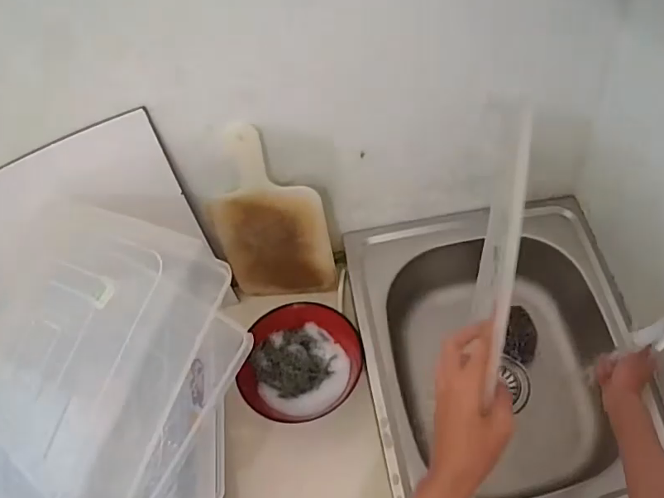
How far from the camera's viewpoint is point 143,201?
657 millimetres

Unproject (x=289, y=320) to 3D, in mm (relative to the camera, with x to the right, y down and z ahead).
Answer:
(-63, 103, 745)

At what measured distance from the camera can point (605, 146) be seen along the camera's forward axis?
2.105 feet

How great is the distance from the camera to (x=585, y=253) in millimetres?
735

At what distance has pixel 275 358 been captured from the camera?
2.396 feet

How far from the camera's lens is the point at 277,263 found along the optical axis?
2.548 feet

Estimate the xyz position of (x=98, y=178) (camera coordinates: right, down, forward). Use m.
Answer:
(-0.328, -0.110, 0.661)

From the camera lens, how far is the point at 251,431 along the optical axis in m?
0.70

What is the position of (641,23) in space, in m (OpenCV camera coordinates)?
(0.343, -0.288, 0.480)

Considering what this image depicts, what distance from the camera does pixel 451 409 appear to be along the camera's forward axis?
1.229 ft

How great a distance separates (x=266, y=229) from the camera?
73.2 cm

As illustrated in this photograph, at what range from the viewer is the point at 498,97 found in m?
0.66

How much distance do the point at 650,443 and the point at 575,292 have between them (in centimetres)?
35.8
